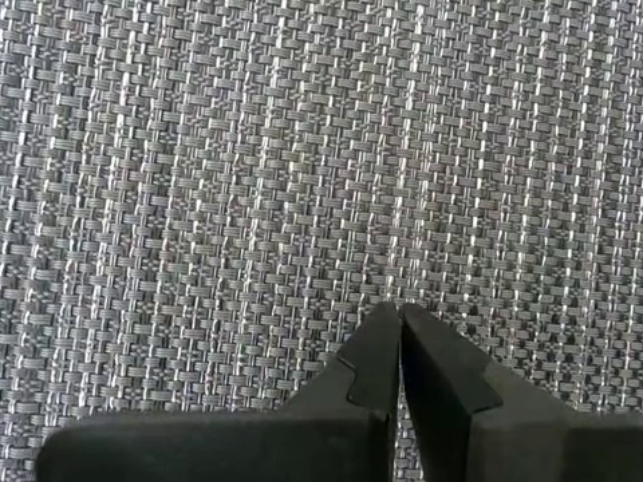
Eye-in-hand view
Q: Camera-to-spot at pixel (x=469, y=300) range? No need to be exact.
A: The spot at pixel (x=469, y=300) sits about 0.12 m away.
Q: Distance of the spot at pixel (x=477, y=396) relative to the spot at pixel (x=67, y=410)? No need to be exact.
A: About 0.11 m apart.
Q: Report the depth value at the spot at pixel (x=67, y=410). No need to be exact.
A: The depth is 0.12 m.
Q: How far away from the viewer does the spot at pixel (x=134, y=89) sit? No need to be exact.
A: Roughly 0.12 m from the viewpoint.
